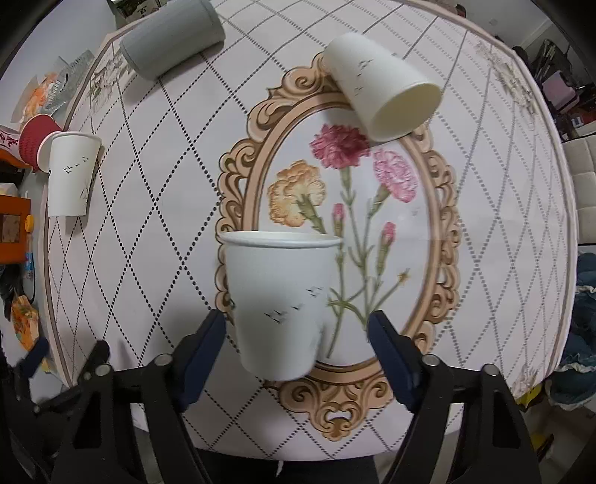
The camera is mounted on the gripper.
[request] Give the depth of the point at <270, 158> relative to the camera. Tell me briefly.
[reply] 177 millimetres or so.
[request] Which is the closer of the two, the point at <268, 343> or the point at <411, 204>? Tell me briefly.
[reply] The point at <268, 343> is closest.
[request] For this image, determine the depth of the point at <253, 83>. Tell me briefly.
[reply] Close to 176 millimetres.
